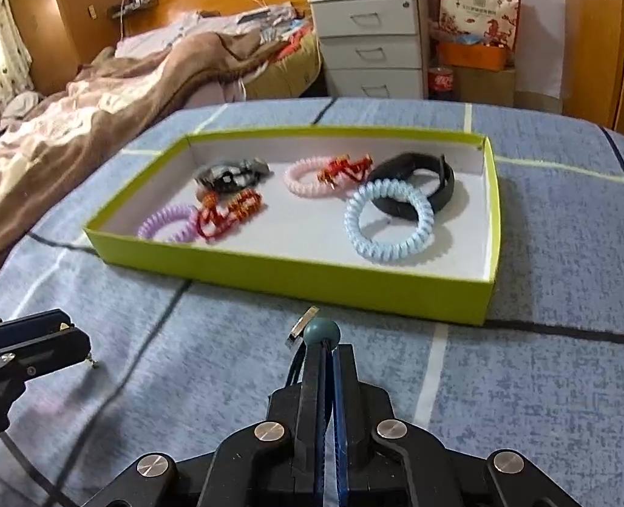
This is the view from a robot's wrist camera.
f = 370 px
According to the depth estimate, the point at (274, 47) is 119.6 centimetres from the camera.
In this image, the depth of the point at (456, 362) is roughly 16.0 centimetres.
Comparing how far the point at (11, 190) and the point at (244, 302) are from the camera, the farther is the point at (11, 190).
